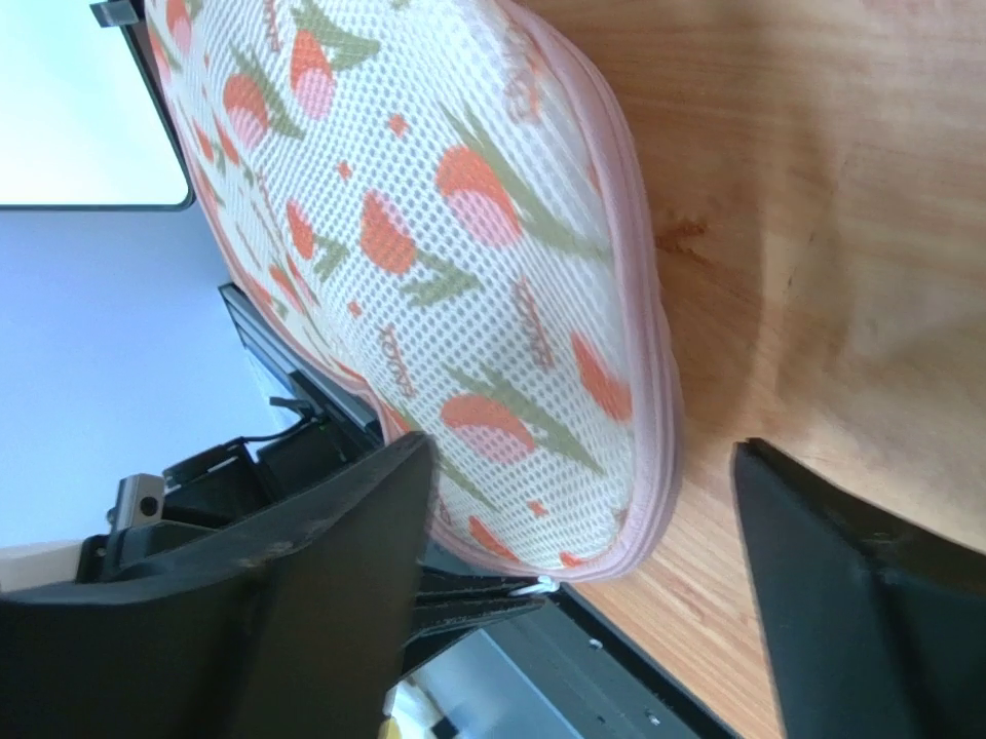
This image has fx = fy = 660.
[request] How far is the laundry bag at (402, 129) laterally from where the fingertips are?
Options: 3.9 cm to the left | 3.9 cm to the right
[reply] 3.9 cm to the left
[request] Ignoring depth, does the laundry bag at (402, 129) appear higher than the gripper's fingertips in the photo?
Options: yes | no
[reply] yes
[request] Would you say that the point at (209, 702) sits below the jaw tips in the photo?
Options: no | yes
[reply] yes
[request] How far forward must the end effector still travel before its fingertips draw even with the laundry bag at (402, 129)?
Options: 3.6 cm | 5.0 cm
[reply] 5.0 cm
